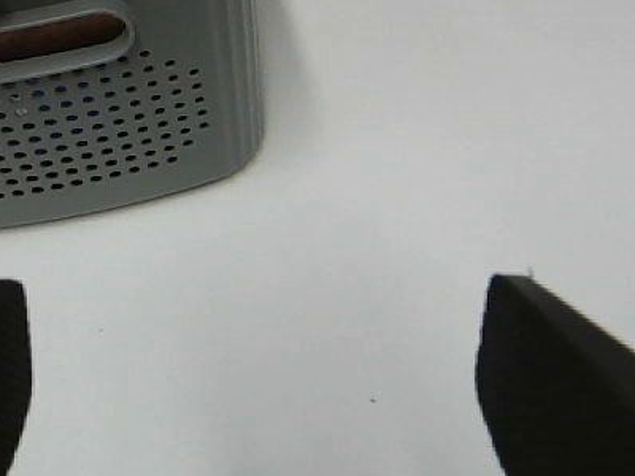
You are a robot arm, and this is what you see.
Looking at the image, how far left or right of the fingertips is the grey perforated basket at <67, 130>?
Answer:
From here, 0.086 m to the left.
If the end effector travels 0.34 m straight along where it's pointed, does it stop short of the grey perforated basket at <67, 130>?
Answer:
No
